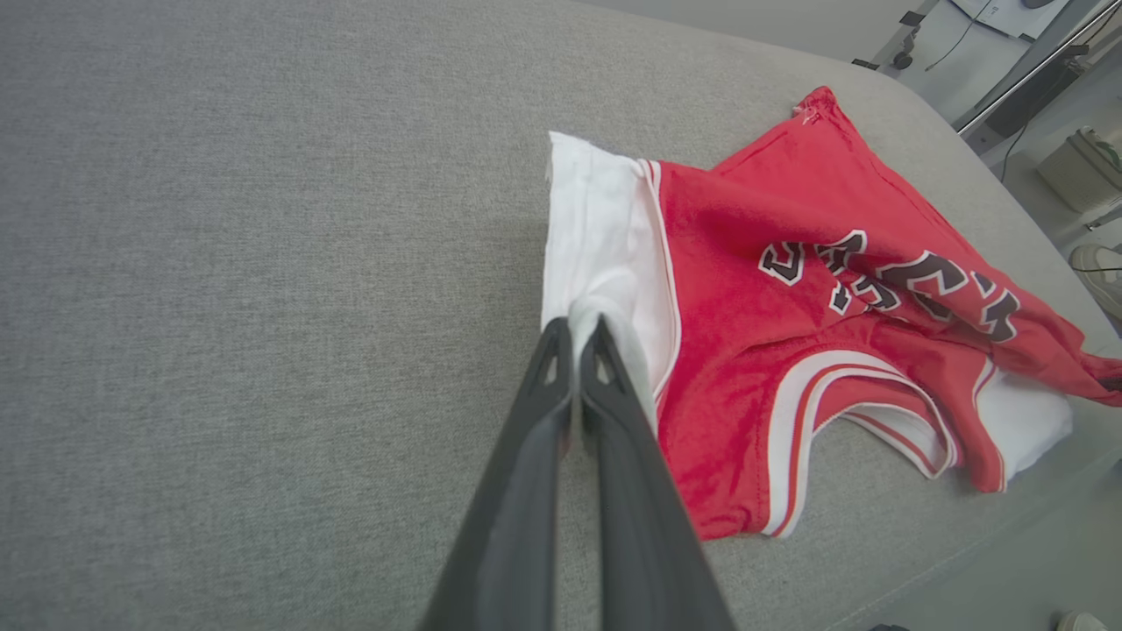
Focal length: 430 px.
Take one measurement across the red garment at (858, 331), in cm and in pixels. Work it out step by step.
Real span ≈ 23.4 cm
Edges: (769, 131), (918, 465)
Apparent span = √((918 - 769)² + (465 - 131)²) = 366 px
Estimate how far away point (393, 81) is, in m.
0.243
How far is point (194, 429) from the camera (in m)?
0.143
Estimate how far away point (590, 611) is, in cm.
15.5
